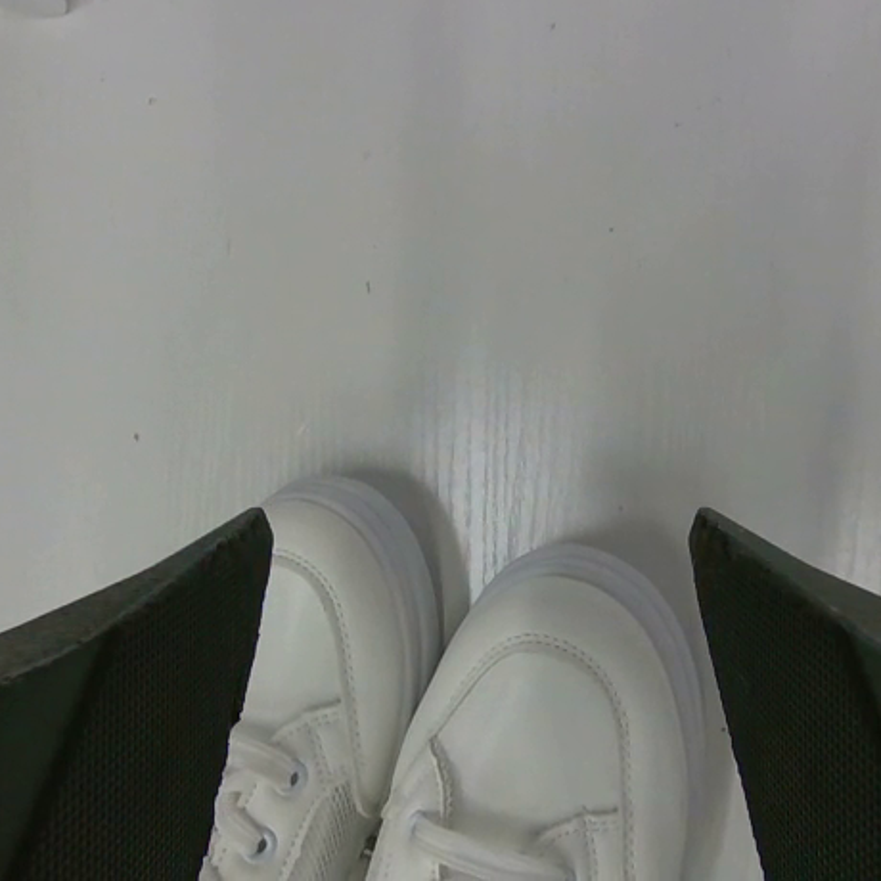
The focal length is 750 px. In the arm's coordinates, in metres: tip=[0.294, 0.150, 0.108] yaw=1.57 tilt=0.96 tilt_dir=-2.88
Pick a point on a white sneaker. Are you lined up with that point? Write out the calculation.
White sneaker: pixel (552, 755)
Spot straight below the gripper: (585, 500)
Gap right in the image ≈ 0.000 m
Gap up in the image ≈ -0.065 m
Image right, in the arm's axes = (cos(yaw), sin(yaw)) = (cos(1.57), sin(1.57)) = (0.001, 1.000)
Image up, in the arm's axes = (-sin(yaw), cos(yaw)) = (-1.000, 0.001)
Move = gap right × image right + gap up × image up = 0.000 × (0.001, 1.000) + (-0.065) × (-1.000, 0.001) = (0.065, 0.000) m
Target = tip + move = (0.294, 0.150) + (0.065, 0.000) = (0.359, 0.150) m
Length of the move = √(0.065² + 0.000²) = 0.065 m
Lined up (within 0.02 m)? 0.065 ≥ 0.02, so no
